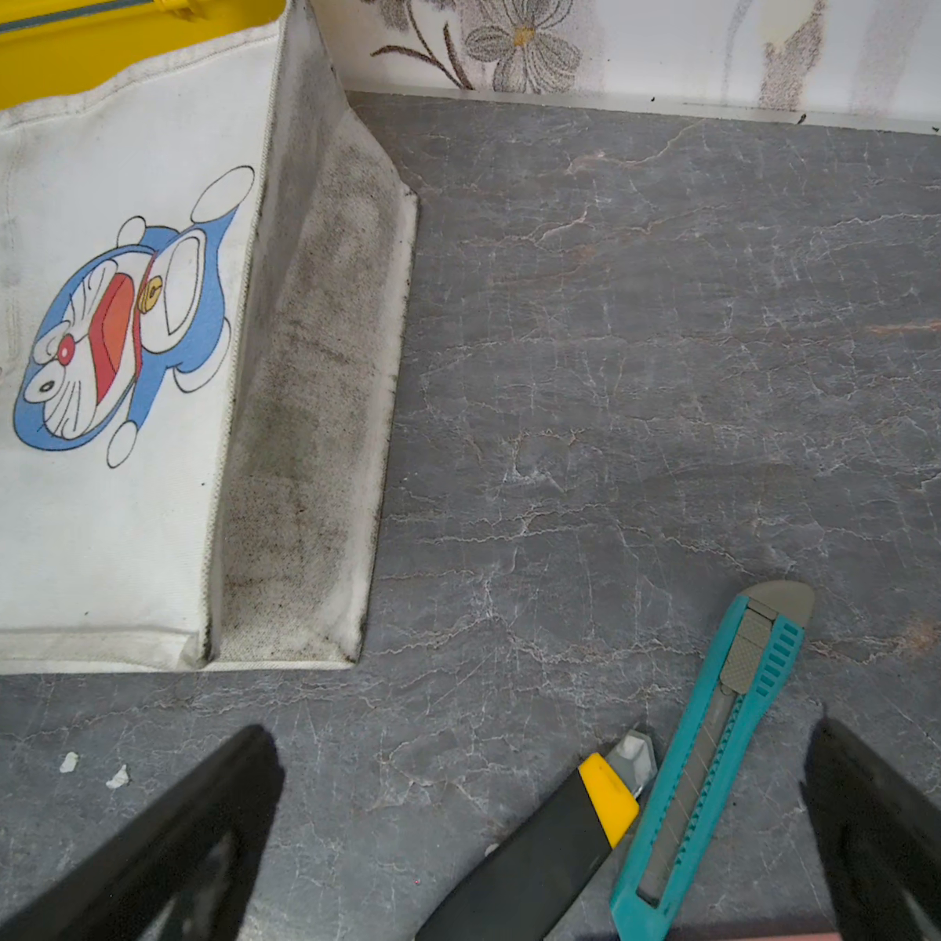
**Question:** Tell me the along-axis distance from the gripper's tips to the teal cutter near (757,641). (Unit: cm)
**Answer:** about 12.1 cm

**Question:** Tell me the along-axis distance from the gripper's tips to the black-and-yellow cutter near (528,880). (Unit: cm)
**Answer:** about 6.1 cm

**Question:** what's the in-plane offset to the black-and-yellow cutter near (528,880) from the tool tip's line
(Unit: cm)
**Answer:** 0.2 cm left, 15.7 cm down

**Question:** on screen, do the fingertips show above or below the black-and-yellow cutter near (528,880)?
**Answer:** above

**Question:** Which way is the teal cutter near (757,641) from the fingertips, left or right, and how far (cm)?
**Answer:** 10.3 cm right

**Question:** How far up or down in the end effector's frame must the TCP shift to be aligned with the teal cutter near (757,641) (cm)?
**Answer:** 9.2 cm down

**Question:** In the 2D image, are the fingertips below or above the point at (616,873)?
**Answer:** above

